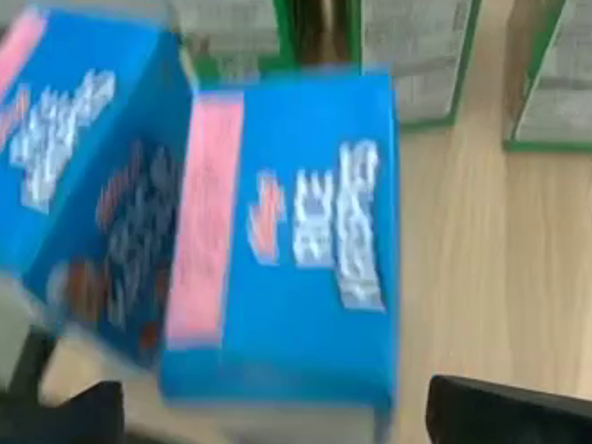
[request] How do I reposition the tool tip sideways and up or down so it's aimed at the blue cereal box at x=44, y=192?
A. left 5.0 cm; up 3.4 cm
B. right 5.0 cm; up 3.4 cm
C. left 5.0 cm; down 3.4 cm
D. right 5.0 cm; down 3.4 cm
[reply] A
[request] I need the approach-axis distance from the fingertips to the blue cereal box at x=44, y=192.
A. 5.2 cm
B. 3.6 cm
[reply] B
